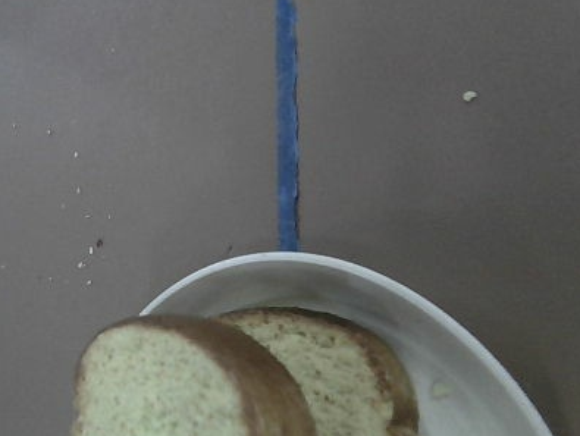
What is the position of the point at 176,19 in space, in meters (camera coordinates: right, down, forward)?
(-0.053, -0.092, 0.315)

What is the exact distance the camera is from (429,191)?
0.236 metres

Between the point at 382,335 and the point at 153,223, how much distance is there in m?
0.132

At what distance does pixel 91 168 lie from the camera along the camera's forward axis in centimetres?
33.7

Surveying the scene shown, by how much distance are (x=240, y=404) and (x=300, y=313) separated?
82mm

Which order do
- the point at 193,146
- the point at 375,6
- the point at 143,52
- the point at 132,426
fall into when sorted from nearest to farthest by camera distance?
the point at 132,426
the point at 375,6
the point at 193,146
the point at 143,52

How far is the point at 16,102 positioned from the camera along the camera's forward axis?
38.1 centimetres

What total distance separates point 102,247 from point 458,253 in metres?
0.176

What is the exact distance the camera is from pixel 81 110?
1.139ft

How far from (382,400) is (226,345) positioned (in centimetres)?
6.7

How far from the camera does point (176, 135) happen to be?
306 mm

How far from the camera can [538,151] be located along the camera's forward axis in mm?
219

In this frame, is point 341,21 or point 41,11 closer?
point 341,21

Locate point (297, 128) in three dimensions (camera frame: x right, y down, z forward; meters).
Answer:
(0.003, -0.035, 0.269)

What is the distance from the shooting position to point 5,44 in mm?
396

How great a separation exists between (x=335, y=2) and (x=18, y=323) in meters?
0.233

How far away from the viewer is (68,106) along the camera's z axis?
1.159 feet

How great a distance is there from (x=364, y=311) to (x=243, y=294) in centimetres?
4.7

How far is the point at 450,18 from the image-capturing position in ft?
0.790

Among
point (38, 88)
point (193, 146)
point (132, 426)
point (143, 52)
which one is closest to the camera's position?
point (132, 426)

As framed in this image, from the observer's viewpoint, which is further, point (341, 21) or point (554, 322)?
point (341, 21)

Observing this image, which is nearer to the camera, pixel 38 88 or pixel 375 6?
pixel 375 6

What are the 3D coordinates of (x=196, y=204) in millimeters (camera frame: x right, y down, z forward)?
(-41, -6, 294)
